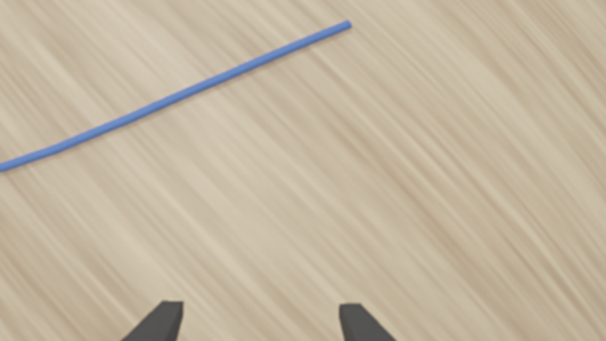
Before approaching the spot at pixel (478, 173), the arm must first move 96 millimeters to the right and 35 millimeters up.
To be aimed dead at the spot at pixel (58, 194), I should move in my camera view up.
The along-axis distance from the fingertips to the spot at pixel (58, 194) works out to 49 millimeters.
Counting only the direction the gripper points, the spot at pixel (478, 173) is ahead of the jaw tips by 59 millimeters.
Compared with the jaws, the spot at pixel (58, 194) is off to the left.
